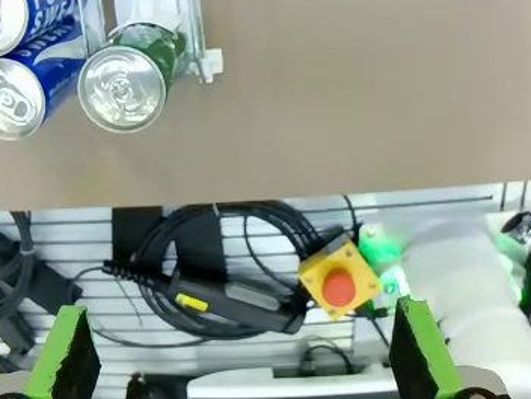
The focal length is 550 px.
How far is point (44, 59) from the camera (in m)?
0.327
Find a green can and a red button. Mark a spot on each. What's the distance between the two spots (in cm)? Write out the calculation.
Green can: at (125, 82), depth ≈ 30.7 cm
Red button: at (337, 286), depth ≈ 58.9 cm
Gap in the image plane ≈ 25.2 cm
Depth gap = 58.9 - 30.7 = 28.2 cm
Straight-line distance = sqrt(gap in the image plane^2 + depth gap^2) = sqrt(25.2^2 + 28.2^2) = 37.8 cm
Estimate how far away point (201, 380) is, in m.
0.725
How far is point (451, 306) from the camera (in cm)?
55.9
